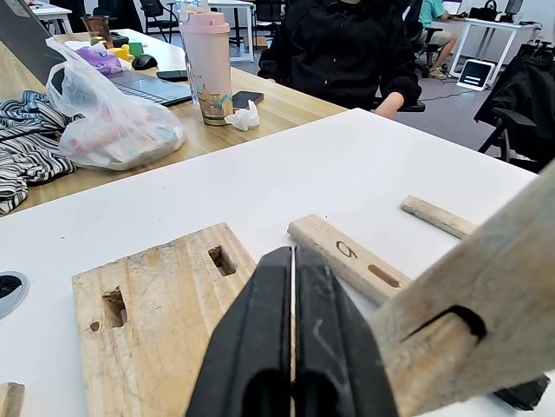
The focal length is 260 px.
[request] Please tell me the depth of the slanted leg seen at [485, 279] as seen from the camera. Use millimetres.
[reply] ~67mm
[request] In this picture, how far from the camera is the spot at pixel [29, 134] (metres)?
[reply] ~0.350m
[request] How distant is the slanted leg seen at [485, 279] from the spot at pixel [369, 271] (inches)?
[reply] ~5.3in
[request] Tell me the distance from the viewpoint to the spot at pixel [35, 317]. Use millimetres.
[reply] ~181mm
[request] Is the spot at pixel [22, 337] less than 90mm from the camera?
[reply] no
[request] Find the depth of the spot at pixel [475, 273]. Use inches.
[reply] ~2.7in
